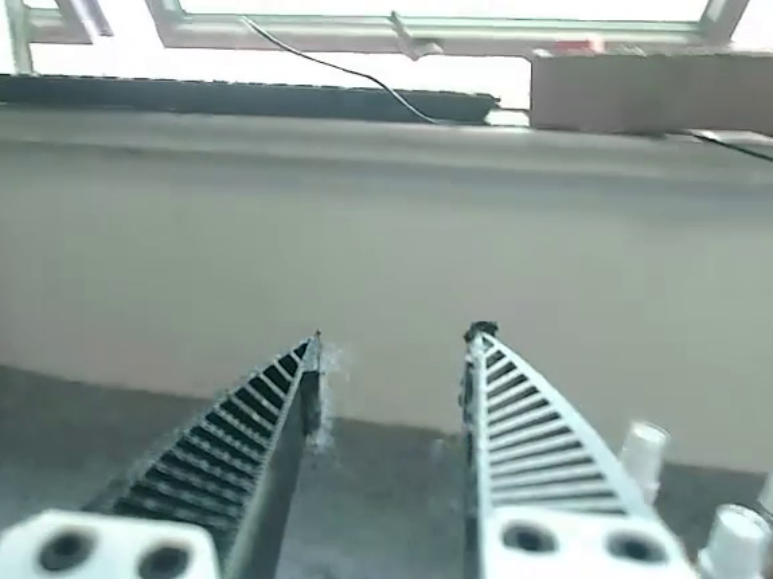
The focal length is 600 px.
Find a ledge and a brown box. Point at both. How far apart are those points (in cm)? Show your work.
Ledge: pixel (182, 122), depth ~ 48.7 cm
Brown box: pixel (647, 89), depth ~ 41.3 cm
Gap in the image plane ~ 33.6 cm
Depth gap = 48.7 - 41.3 = 7.4 cm
Straight-line distance = sqrt(gap in the image plane**2 + depth gap**2) = sqrt(33.6**2 + 7.4**2) = 34.4 cm
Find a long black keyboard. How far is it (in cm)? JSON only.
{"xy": [210, 92], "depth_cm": 47.4}
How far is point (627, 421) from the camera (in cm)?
52.0
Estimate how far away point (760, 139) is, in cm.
41.5
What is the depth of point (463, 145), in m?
0.469
